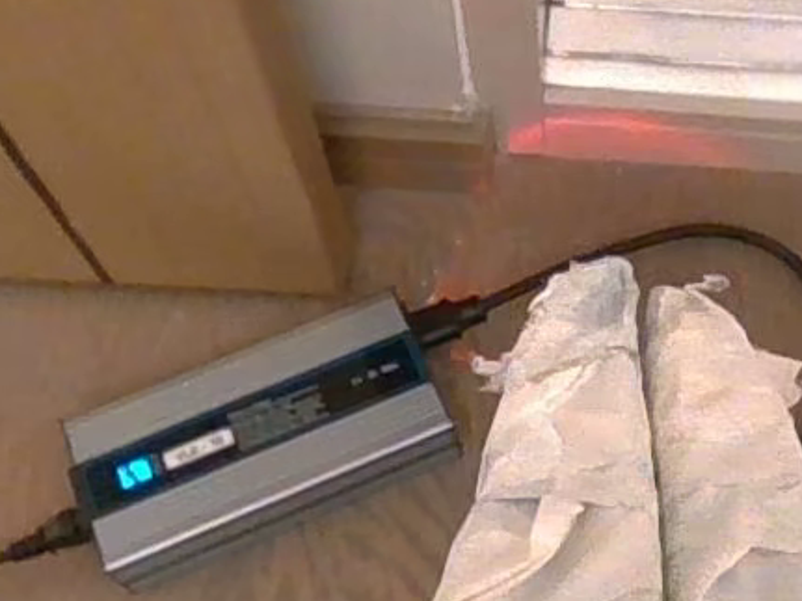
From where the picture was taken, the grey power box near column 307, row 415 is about 73.2 cm away.
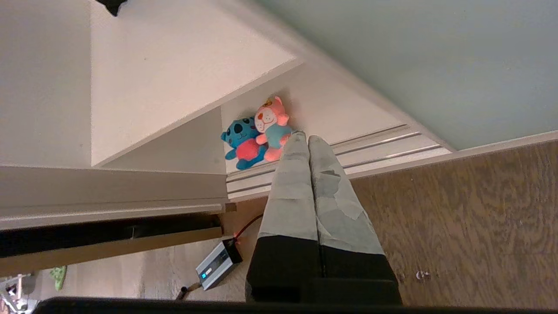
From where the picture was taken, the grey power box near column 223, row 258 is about 108.5 cm away.
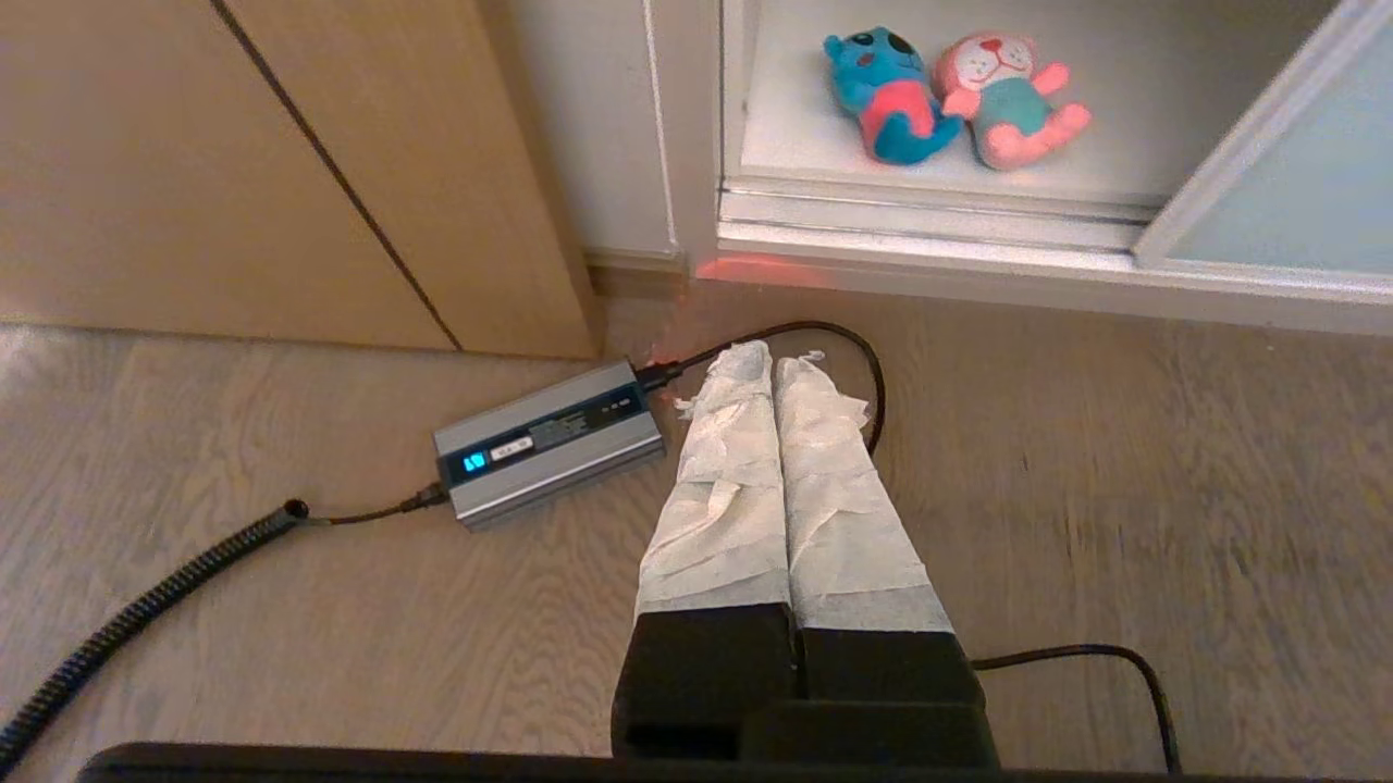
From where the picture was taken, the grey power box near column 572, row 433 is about 73.0 cm away.
